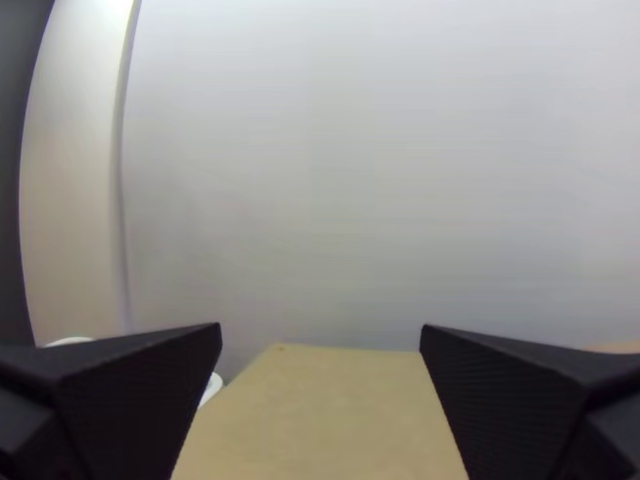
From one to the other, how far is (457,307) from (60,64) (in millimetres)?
1292

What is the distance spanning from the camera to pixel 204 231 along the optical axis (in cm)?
67.4

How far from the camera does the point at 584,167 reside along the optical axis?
0.496m

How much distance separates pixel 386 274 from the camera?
602 millimetres

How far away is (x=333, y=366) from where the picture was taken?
491 mm

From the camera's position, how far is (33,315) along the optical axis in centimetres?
83.6

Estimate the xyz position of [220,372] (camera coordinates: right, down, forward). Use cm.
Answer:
(-22.3, 29.6, 69.1)

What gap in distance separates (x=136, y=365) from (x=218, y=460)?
0.281m

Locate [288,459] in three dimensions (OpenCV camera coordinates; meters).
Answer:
(-0.030, 0.210, 0.273)

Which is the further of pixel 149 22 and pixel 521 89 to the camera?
pixel 149 22

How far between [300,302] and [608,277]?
2.091 feet

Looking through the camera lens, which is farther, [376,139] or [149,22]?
[149,22]

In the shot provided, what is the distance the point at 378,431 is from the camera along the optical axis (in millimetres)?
317

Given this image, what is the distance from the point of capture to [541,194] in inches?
20.70

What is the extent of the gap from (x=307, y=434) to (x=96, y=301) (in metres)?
0.714

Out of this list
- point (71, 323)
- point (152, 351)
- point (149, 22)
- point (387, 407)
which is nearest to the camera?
point (152, 351)

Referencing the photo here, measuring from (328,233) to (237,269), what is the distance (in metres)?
0.200

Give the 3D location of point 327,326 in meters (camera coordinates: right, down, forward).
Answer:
(0.015, 0.165, 0.631)

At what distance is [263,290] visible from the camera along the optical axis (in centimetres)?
65.5

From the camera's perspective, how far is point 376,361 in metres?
0.503

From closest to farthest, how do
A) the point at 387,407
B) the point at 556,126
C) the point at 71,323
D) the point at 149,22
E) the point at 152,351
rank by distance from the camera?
the point at 152,351, the point at 387,407, the point at 556,126, the point at 149,22, the point at 71,323

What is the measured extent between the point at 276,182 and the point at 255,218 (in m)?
0.082

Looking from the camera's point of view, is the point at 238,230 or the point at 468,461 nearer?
the point at 468,461
